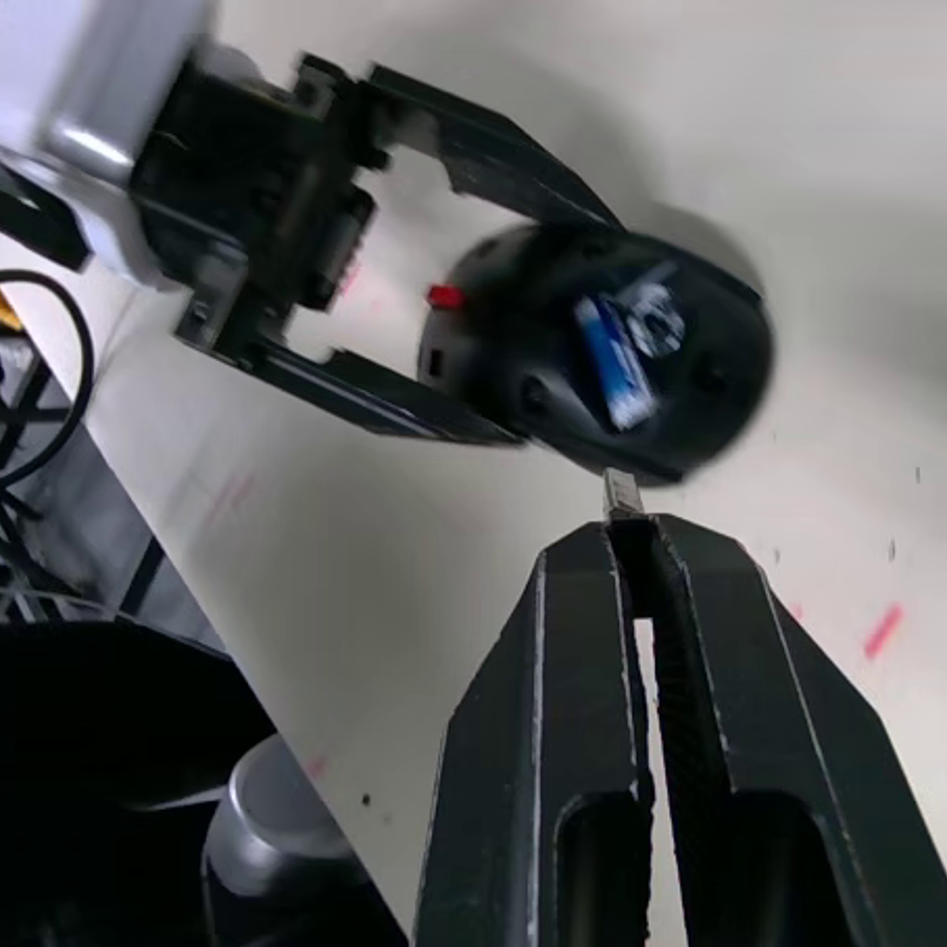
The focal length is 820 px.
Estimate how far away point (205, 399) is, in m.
0.342
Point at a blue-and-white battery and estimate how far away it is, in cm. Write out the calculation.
Pixel: (628, 397)
Edges: (595, 296), (638, 423)
Size in the image = sqrt((638 - 595)^2 + (423 - 296)^2) = 134 px
True size ≈ 3.3 cm
Distance = focal length * true size / size in the image = 820 * 3.3 / 134 = 20.2 cm
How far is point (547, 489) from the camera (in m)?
0.227
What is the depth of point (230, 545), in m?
0.308
